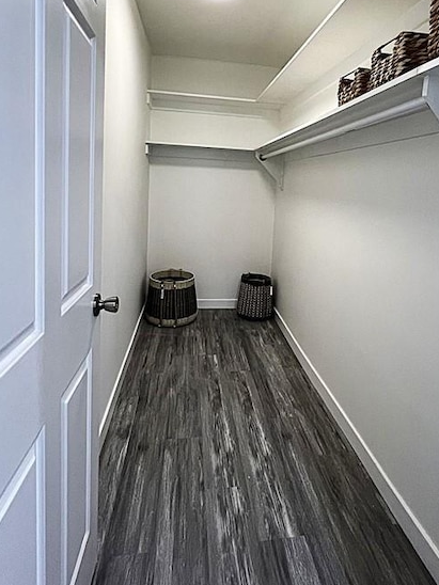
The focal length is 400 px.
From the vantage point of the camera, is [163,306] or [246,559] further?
[163,306]

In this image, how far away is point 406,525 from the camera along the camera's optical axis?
1642 mm

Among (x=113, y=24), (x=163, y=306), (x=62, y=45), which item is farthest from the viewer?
(x=163, y=306)

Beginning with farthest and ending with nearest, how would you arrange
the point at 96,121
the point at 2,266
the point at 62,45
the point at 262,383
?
the point at 262,383
the point at 96,121
the point at 62,45
the point at 2,266

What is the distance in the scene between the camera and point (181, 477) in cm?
196

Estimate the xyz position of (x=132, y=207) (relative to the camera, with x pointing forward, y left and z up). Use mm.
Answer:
(2789, 606, 618)

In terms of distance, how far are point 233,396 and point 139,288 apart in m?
1.33

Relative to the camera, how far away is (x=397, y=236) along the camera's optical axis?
1.62 meters

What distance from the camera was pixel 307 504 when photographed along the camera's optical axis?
180cm

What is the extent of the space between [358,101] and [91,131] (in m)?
0.95

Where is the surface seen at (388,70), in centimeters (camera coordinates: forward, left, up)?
(130, -62, 82)

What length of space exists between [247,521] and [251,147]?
2.95 metres

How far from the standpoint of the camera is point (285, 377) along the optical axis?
2.85 meters

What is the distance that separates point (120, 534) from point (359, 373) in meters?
1.24

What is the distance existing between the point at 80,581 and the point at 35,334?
0.88m

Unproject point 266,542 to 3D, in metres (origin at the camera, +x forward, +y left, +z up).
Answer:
(1.63, -0.18, -0.91)

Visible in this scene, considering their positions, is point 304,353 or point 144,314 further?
point 144,314

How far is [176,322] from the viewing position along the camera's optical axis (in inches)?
142

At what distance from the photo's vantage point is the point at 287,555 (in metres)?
1.58

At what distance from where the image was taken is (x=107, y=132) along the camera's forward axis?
1839 mm

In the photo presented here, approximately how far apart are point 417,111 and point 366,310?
3.25 ft

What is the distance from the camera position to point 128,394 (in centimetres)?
260

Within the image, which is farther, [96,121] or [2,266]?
[96,121]
